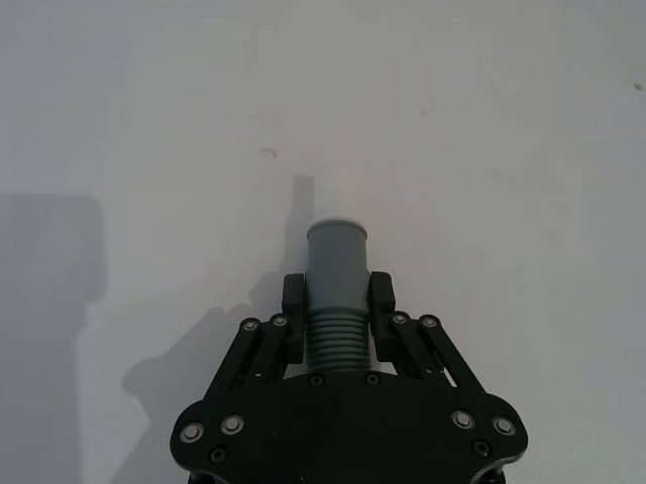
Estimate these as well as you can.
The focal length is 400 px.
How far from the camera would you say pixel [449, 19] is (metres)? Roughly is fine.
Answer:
about 0.25 metres
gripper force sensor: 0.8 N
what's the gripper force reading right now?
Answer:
0.8 N
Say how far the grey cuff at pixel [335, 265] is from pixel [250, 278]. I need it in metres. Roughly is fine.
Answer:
about 0.04 metres
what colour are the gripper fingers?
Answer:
Black
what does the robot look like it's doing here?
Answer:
It seems to be gripping or picking up a cylindrical part with a ribbed section.
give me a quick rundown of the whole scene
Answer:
A two-finger gripper comes in from the bottom of the view with a cylindrical object between its jaws. Behind it is a plain pale surface with a few small marks, and shadows fall across the left side.
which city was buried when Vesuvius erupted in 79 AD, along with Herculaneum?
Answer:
Pompeii
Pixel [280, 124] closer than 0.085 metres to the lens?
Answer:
no
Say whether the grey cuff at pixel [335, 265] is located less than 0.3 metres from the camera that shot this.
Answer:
yes
